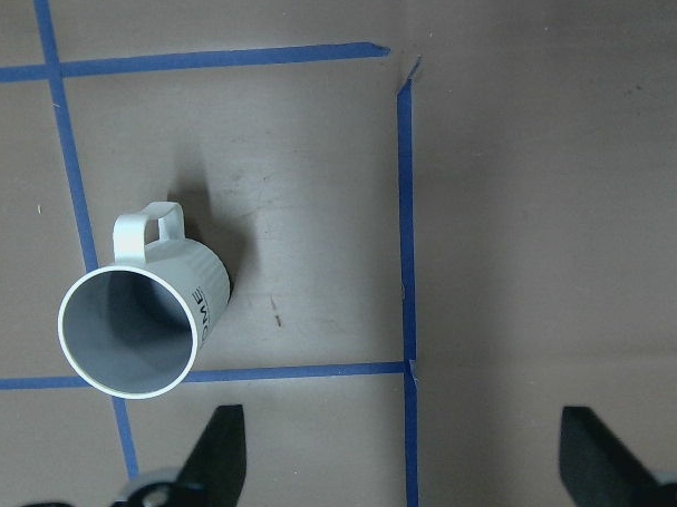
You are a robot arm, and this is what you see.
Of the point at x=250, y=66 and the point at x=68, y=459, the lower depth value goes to the point at x=250, y=66.
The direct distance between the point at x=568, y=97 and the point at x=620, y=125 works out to 4.3 cm.
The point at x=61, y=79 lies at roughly 36.2 cm from the camera.
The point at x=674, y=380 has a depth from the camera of 41.0 cm.
